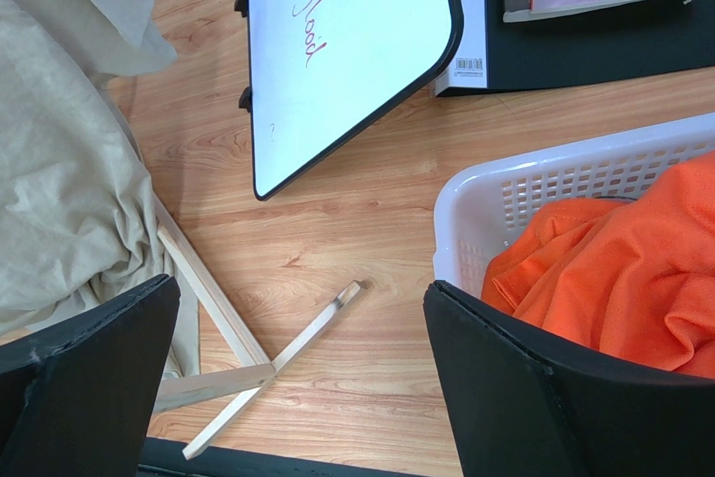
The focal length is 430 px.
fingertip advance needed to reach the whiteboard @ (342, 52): 26.3 centimeters
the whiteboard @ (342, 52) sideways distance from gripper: 3.5 centimeters right
